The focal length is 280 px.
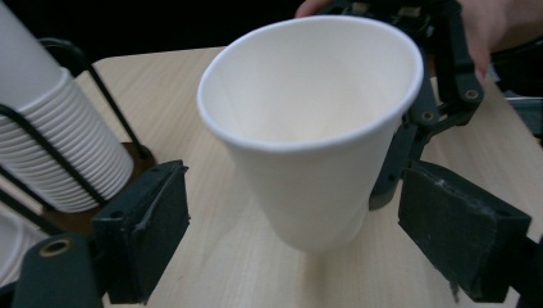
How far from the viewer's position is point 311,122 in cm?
12.3

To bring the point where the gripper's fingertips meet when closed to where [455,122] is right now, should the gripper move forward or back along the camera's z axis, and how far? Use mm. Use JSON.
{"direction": "forward", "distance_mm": 21}

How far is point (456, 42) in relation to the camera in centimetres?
14.0

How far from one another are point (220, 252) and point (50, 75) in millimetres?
170

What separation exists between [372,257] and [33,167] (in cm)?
24.6

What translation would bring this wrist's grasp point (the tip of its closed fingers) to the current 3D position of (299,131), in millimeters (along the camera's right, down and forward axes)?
(3, -18, 11)

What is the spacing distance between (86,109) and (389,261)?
24.8 cm

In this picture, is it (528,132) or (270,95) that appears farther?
(528,132)

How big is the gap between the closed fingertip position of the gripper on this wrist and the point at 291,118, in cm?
2.4

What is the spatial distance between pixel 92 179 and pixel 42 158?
1.50 inches

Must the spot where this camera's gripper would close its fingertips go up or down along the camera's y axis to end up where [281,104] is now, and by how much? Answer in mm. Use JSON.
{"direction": "up", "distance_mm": 28}

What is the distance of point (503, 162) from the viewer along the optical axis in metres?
0.224

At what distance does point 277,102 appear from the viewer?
11.6 centimetres

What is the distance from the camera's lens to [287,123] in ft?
0.400

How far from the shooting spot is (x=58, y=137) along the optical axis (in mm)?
194

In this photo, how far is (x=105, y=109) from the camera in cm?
37.4

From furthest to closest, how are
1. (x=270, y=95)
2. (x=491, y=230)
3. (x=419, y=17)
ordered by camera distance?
(x=419, y=17)
(x=270, y=95)
(x=491, y=230)

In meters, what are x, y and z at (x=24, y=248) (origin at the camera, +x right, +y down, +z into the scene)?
(-0.153, 0.058, 0.172)

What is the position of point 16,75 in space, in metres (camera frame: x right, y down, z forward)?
(-0.158, -0.049, 0.170)

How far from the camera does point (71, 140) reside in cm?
20.3

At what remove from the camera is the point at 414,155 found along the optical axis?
13.3cm

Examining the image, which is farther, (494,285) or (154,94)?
(154,94)

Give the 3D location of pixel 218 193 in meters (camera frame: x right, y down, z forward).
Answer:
(-0.047, 0.034, 0.245)

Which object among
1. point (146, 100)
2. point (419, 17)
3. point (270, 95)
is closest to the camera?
point (270, 95)

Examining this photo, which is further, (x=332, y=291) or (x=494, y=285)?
(x=332, y=291)

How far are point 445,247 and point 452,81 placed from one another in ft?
0.321

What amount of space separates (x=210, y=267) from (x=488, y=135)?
0.260 meters
